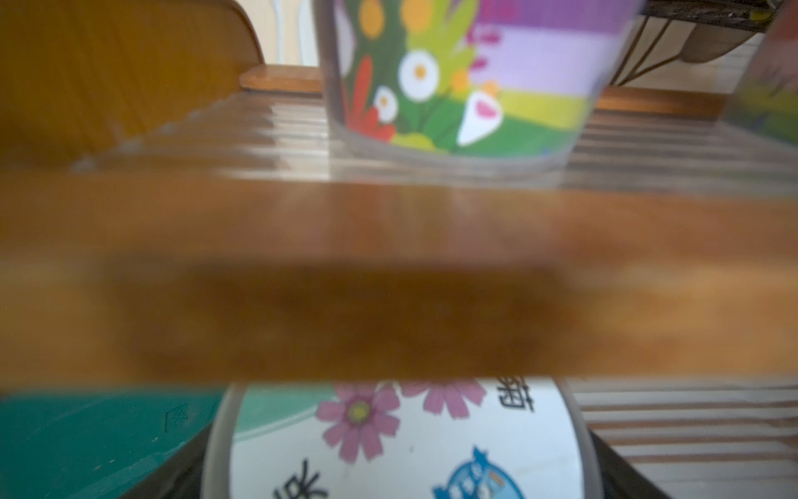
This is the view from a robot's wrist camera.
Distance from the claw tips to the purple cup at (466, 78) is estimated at 9.3cm.
